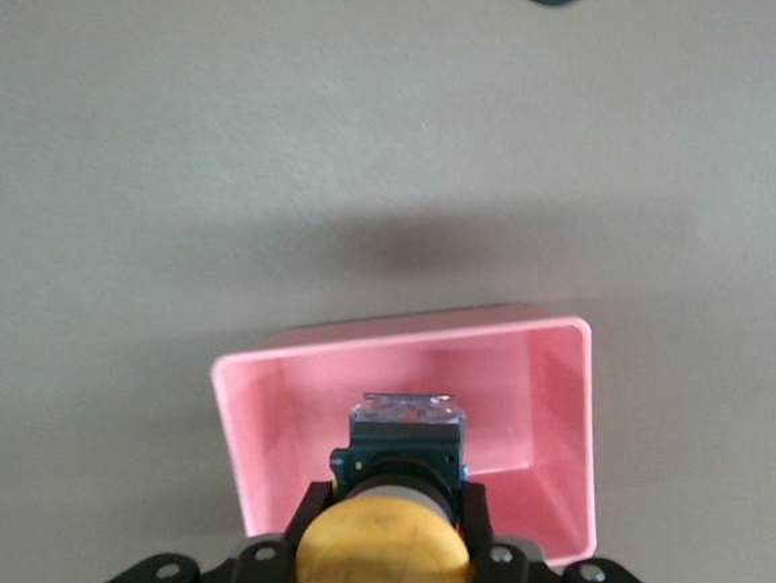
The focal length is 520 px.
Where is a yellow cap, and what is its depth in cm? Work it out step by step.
Location: (381, 564)
Endpoints: (296, 570), (467, 570)
Span in the image = 467 - 296 = 171 px
Actual span ~ 3.8 cm
Depth = focal length * actual span / span in the image = 520 * 3.8 / 171 = 11.6 cm
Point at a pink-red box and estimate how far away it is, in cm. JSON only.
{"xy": [515, 362], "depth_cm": 27.4}
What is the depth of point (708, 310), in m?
0.28
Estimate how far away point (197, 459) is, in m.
0.27
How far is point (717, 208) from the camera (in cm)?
26.8
